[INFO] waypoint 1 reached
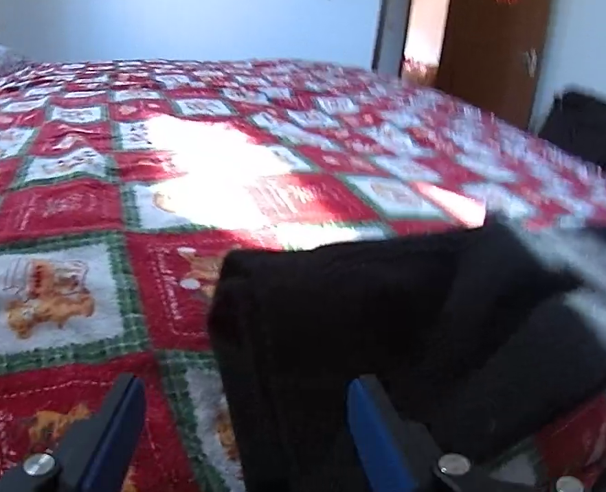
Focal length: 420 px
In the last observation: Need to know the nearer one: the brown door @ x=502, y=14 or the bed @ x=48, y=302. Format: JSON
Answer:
{"answer": "bed"}
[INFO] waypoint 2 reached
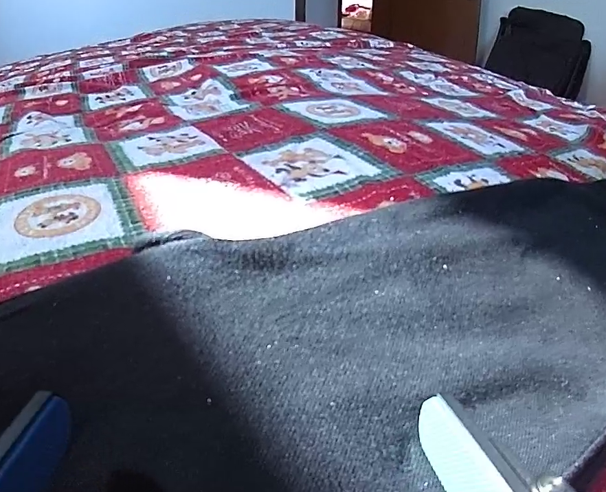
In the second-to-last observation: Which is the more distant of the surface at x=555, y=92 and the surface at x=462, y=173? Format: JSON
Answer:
{"answer": "surface at x=555, y=92"}
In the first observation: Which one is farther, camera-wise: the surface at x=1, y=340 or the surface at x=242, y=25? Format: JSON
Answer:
{"answer": "surface at x=242, y=25"}
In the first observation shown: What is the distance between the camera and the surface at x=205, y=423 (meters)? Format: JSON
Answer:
{"answer_m": 0.16}
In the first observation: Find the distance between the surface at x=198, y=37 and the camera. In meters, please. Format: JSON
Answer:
{"answer_m": 2.15}
